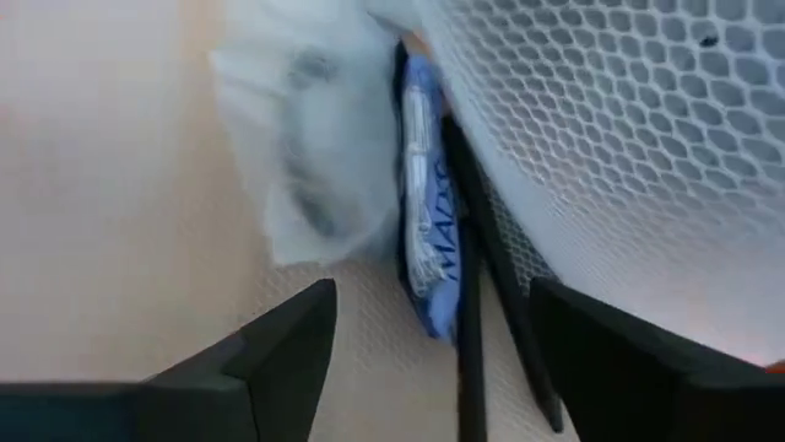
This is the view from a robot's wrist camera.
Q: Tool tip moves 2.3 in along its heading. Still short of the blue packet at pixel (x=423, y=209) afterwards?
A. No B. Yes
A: A
